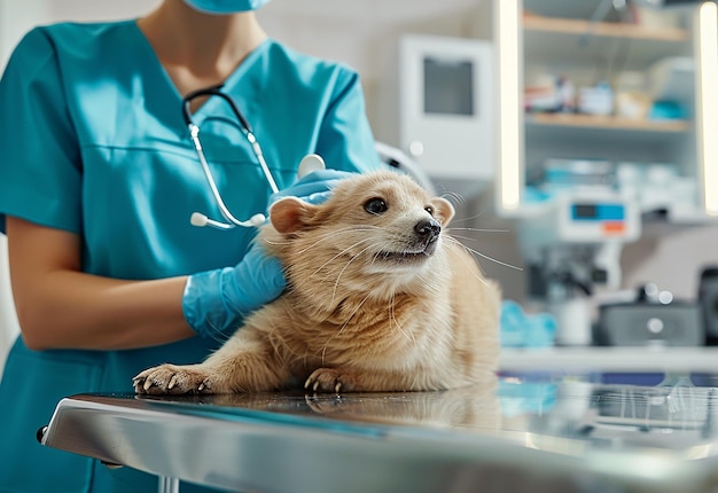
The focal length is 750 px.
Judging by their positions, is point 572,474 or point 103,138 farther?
point 103,138

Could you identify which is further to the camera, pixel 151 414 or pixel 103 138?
pixel 103 138

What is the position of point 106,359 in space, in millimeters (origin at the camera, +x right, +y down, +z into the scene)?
(-356, 159, 1059)

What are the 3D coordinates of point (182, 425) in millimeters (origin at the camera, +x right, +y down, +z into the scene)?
(-117, 119, 498)

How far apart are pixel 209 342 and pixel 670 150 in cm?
267

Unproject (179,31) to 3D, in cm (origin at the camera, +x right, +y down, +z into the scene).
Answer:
(-29, -34, 120)

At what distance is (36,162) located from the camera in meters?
1.07

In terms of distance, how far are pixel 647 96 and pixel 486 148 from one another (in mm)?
767

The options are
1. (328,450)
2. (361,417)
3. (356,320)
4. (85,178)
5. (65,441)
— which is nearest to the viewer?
(328,450)

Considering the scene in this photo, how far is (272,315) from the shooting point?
84cm

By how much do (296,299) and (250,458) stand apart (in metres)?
0.40

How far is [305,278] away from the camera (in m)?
0.83

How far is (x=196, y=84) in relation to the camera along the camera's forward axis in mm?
1203

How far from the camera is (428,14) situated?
10.5 feet

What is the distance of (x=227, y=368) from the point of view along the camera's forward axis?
779 mm

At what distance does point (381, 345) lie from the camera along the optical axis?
32.3 inches

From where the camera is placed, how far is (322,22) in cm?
311

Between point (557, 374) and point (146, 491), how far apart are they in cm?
154

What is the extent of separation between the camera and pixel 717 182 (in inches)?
115

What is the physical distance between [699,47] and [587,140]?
55 centimetres

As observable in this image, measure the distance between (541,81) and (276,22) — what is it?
1085 mm

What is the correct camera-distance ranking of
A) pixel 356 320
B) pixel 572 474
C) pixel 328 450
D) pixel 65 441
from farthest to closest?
pixel 356 320 → pixel 65 441 → pixel 328 450 → pixel 572 474

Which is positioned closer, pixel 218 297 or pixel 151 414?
pixel 151 414
